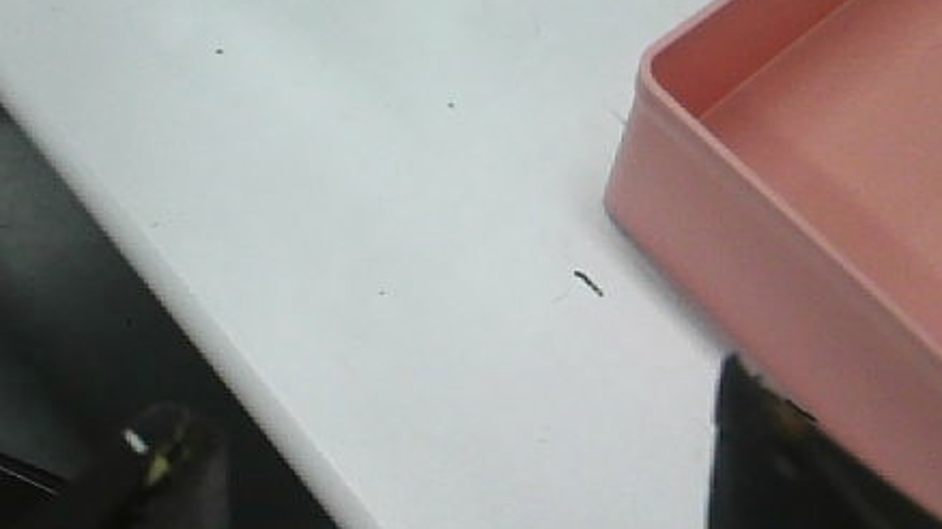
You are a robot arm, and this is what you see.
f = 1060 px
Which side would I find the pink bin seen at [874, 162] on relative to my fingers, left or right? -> Right
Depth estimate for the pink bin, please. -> 0.480 m
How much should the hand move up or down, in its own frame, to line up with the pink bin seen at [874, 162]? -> Down by 0.088 m
